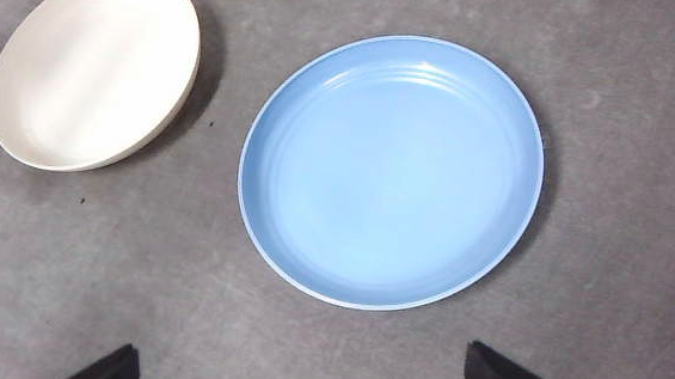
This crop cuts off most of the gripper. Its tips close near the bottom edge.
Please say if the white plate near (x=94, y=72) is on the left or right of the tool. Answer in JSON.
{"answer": "left"}
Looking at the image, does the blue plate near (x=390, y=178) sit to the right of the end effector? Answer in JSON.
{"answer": true}
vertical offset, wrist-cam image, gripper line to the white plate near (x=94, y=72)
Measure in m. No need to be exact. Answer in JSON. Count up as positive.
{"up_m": 0.03}
